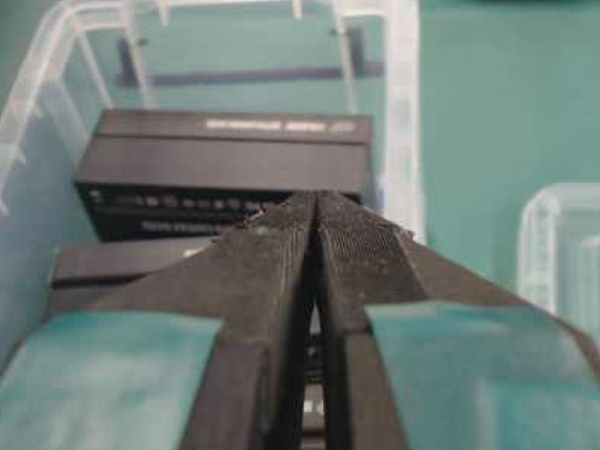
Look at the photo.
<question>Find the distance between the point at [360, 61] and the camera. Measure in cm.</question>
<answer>49.5</answer>
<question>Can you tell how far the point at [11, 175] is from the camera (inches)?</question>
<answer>16.5</answer>
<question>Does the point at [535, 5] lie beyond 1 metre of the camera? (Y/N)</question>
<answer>N.</answer>
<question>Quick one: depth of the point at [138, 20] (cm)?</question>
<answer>48.8</answer>
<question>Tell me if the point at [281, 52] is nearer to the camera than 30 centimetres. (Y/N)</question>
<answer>N.</answer>
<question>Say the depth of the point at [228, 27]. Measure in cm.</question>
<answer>48.9</answer>
